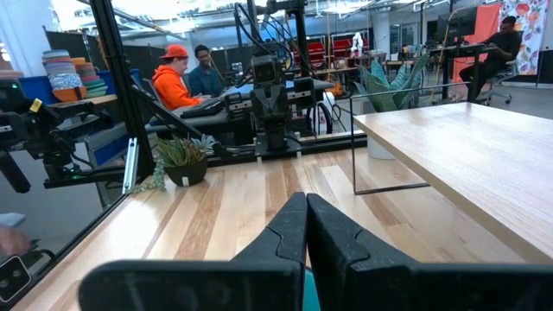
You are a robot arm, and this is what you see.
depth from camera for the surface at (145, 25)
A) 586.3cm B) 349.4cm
B
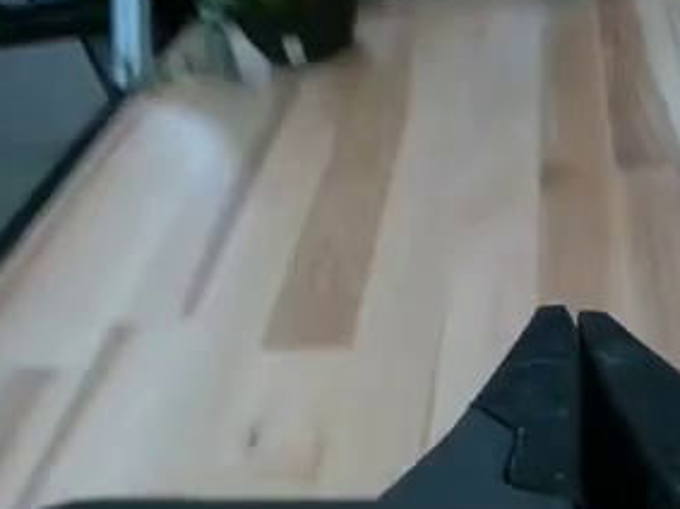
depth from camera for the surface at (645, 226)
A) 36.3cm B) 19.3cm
A
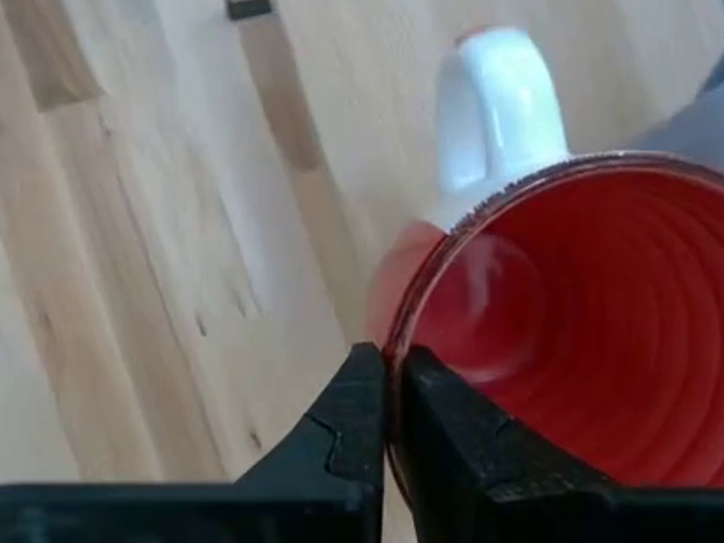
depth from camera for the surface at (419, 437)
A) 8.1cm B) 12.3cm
A
